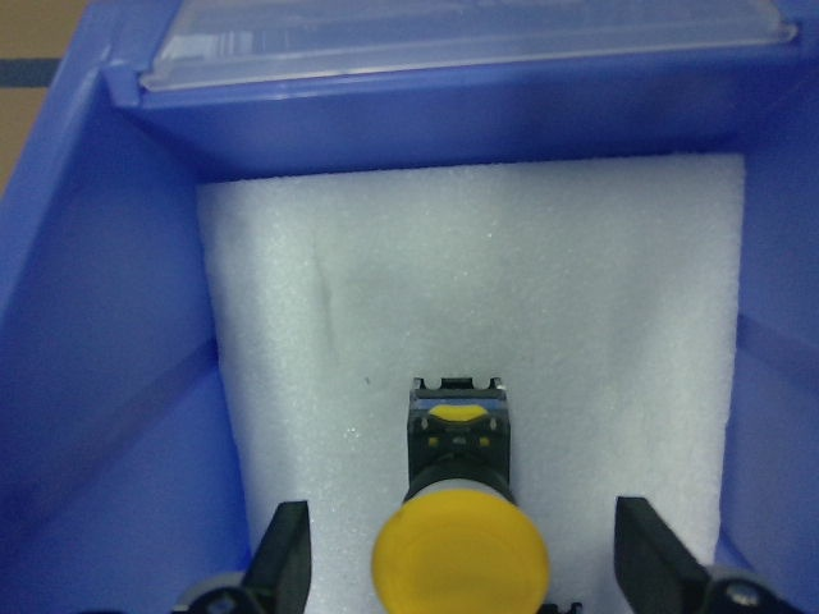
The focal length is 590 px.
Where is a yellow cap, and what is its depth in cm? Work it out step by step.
Pixel: (458, 550)
Opposite edges: (374, 551), (545, 551)
Size in the image = 545 − 374 = 171 px
Physical size ≈ 3.7 cm
Distance = focal length × physical size / size in the image = 590 × 3.7 / 171 = 12.8 cm
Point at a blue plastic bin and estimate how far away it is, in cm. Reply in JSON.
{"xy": [123, 502], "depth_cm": 14.5}
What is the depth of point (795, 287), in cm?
15.8
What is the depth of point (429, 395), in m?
0.178
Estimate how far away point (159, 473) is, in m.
0.163
